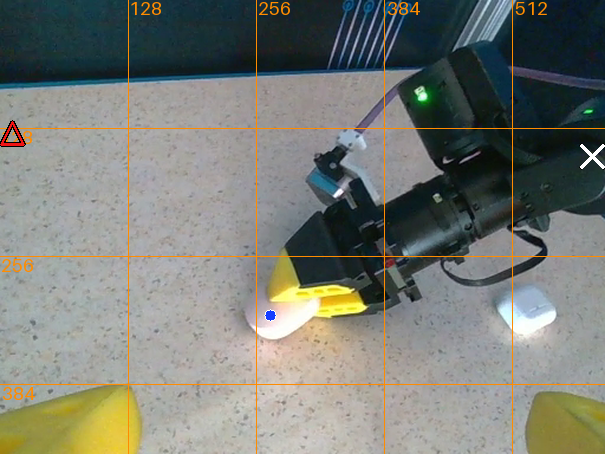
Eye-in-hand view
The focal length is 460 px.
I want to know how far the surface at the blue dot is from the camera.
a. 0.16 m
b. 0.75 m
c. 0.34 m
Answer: c
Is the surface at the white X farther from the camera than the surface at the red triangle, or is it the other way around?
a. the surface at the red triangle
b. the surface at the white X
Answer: a
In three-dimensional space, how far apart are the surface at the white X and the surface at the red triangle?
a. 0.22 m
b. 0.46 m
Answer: b
